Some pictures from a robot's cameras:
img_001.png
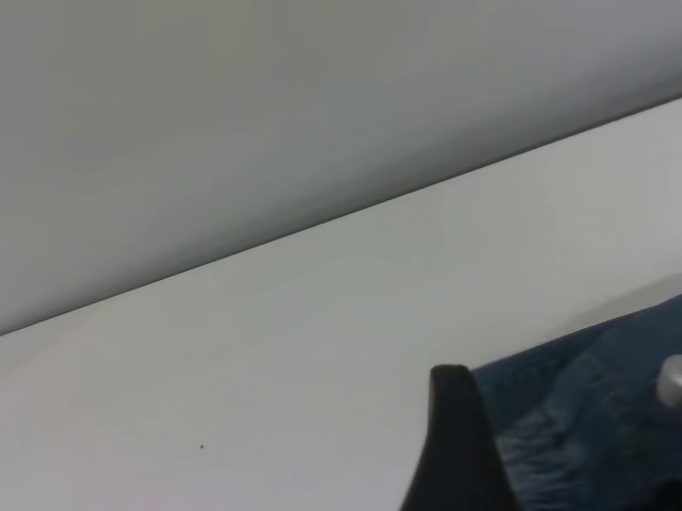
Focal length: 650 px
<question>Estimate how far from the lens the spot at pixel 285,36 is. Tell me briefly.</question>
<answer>The depth is 445 millimeters.</answer>
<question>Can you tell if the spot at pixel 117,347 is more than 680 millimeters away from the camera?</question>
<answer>No</answer>
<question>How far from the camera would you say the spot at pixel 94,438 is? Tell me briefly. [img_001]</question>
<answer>Roughly 486 millimeters from the viewpoint.</answer>
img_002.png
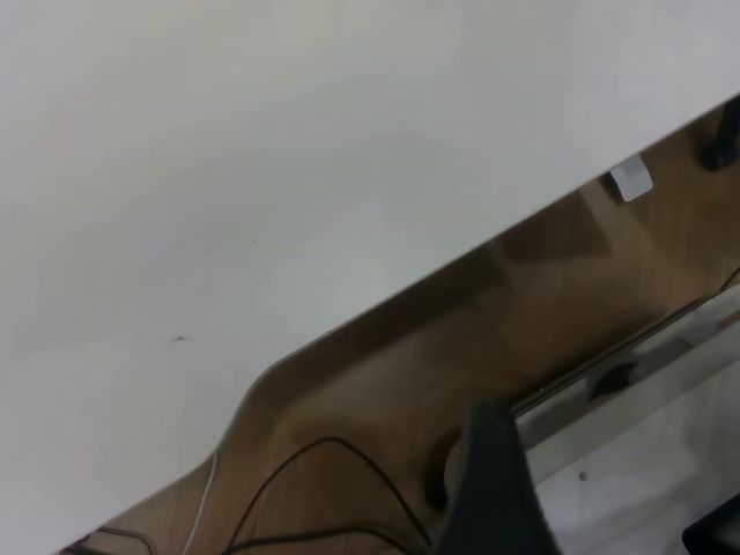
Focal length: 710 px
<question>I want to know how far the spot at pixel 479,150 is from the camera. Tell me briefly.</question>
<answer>About 390 millimeters.</answer>
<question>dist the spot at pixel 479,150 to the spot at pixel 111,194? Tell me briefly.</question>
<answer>The distance is about 199 millimeters.</answer>
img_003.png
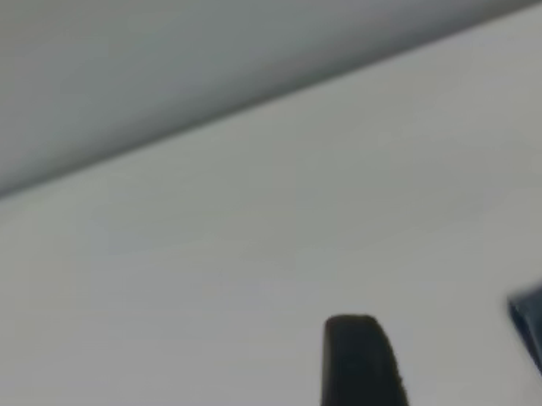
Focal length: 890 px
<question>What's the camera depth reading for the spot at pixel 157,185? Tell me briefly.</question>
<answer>The depth is 659 millimeters.</answer>
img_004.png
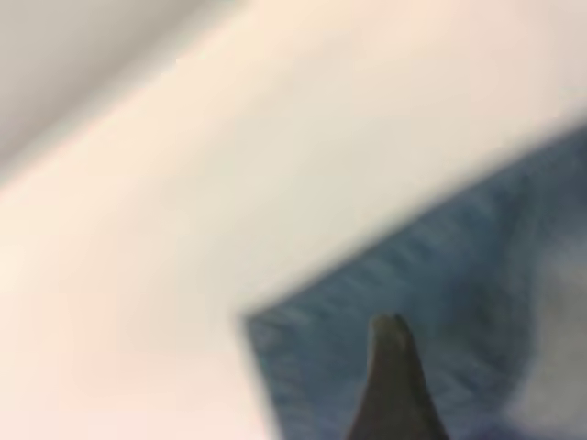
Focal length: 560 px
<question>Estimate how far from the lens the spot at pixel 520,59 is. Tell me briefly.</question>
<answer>It's 309 millimeters away.</answer>
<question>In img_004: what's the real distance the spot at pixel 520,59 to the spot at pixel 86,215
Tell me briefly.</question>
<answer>270 millimeters or so.</answer>
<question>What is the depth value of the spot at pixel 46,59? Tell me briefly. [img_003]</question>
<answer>It's 596 millimeters away.</answer>
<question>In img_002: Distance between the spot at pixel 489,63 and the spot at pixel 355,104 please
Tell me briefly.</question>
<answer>About 80 millimeters, straight-line.</answer>
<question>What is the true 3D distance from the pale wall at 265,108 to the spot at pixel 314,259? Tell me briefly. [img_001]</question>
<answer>128 millimeters or so.</answer>
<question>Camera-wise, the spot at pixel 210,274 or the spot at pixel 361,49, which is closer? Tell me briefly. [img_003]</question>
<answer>It looks like the spot at pixel 210,274 is nearer.</answer>
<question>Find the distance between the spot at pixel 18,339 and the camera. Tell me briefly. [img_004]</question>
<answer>The spot at pixel 18,339 sits about 347 millimeters away.</answer>
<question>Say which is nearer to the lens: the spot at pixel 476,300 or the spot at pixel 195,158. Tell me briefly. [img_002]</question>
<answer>Should be the spot at pixel 195,158.</answer>
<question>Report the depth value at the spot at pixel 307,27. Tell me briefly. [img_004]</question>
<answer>Depth: 337 millimeters.</answer>
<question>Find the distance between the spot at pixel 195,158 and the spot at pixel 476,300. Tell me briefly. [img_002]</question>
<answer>My estimate is 725 millimeters.</answer>
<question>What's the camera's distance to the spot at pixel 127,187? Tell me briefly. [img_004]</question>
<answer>It's 345 millimeters away.</answer>
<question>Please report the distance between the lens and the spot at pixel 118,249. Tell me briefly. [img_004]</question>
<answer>About 340 millimeters.</answer>
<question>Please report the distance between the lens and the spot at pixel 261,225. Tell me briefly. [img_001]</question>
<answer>The camera is 609 millimeters from the spot at pixel 261,225.</answer>
